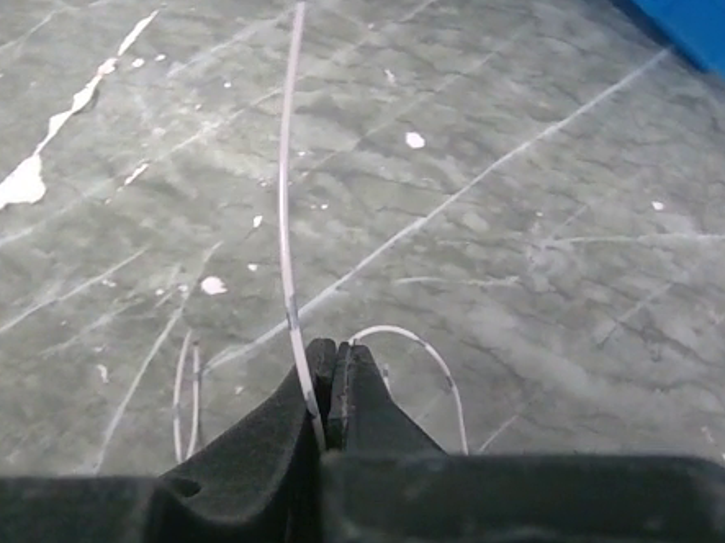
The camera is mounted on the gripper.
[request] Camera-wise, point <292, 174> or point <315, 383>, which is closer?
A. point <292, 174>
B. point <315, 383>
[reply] B. point <315, 383>
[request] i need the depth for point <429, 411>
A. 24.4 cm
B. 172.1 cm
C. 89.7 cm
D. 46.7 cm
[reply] A. 24.4 cm
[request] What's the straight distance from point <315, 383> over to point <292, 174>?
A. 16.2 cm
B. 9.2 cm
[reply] A. 16.2 cm
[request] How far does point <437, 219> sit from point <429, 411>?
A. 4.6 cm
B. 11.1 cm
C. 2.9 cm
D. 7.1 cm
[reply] D. 7.1 cm
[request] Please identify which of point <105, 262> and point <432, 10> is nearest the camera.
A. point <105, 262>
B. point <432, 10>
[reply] A. point <105, 262>
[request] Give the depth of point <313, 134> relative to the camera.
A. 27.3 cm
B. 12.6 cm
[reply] A. 27.3 cm
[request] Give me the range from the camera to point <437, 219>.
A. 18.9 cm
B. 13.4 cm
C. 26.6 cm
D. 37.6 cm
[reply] C. 26.6 cm
